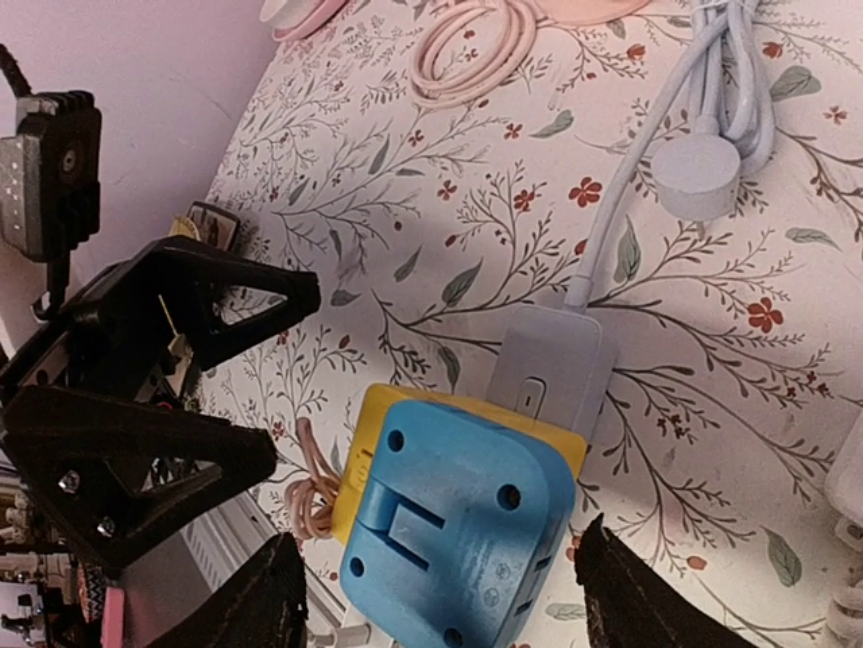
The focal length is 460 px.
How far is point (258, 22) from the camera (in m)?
0.602
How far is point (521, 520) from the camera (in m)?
0.091
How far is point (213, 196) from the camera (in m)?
0.569
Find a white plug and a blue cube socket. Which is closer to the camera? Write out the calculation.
White plug: pixel (556, 363), depth ~ 17.5 cm
Blue cube socket: pixel (468, 500), depth ~ 10.0 cm
Compare the depths: 10.0 < 17.5
Closer: blue cube socket
